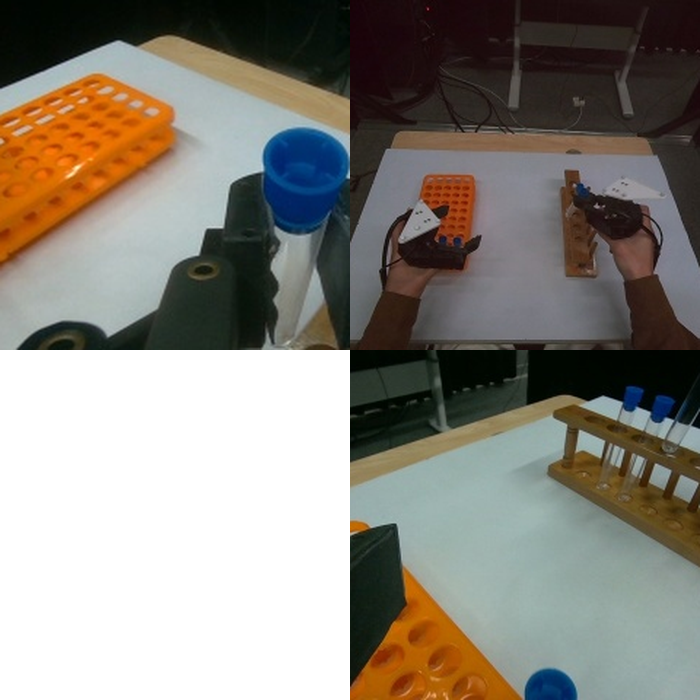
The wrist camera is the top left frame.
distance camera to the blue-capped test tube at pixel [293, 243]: 81 mm
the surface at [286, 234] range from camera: 80 mm
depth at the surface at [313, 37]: 1534 mm
